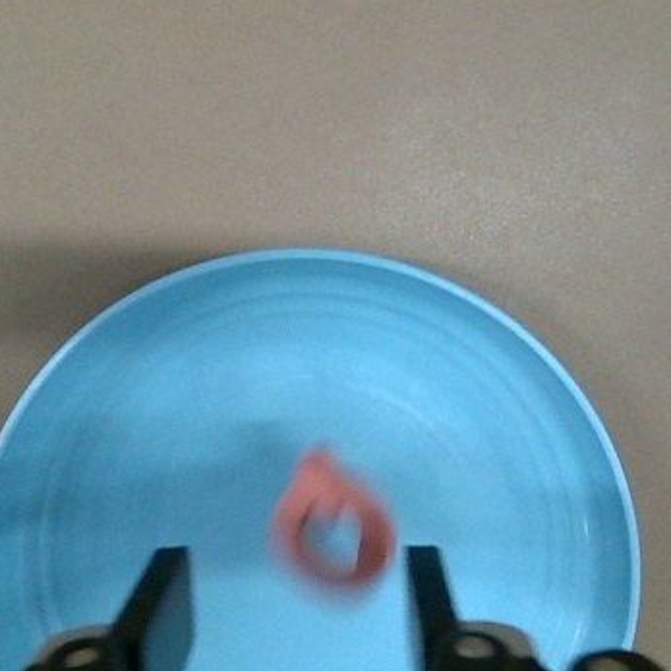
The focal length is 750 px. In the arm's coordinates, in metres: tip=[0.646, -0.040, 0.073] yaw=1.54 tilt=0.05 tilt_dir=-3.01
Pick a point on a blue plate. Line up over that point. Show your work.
Blue plate: pixel (163, 430)
Spot straight below the gripper: (309, 495)
Gap right in the picture ~ -0.046 m
Gap up in the picture ~ 0.018 m
Picture right, in the arm's axes = (cos(yaw), sin(yaw)) = (cos(1.54), sin(1.54)) = (0.031, 1.000)
Picture up, in the arm's axes = (-sin(yaw), cos(yaw)) = (-1.000, 0.031)
Move = gap right * picture right + gap up * picture up = -0.046 * (0.031, 1.000) + 0.018 * (-1.000, 0.031) = (-0.019, -0.045) m
Target = tip + move = (0.646, -0.040) + (-0.019, -0.045) = (0.627, -0.085) m
Length of the move = sqrt((-0.019)**2 + (-0.045)**2) = 0.049 m
Lined up to begin with (within 0.02 m)? 0.049 >= 0.02, so no
